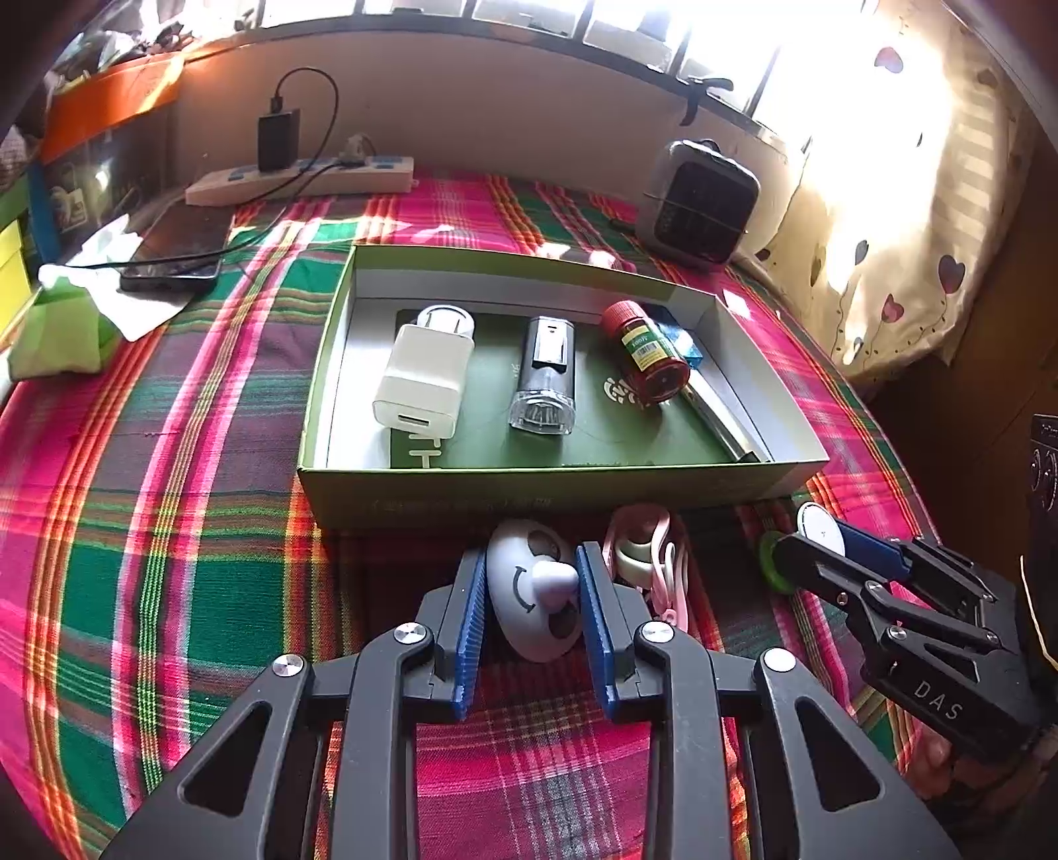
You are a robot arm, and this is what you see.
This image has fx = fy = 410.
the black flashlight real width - 2.4 centimeters
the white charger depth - 15.0 centimeters
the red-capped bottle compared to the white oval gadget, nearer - The white oval gadget
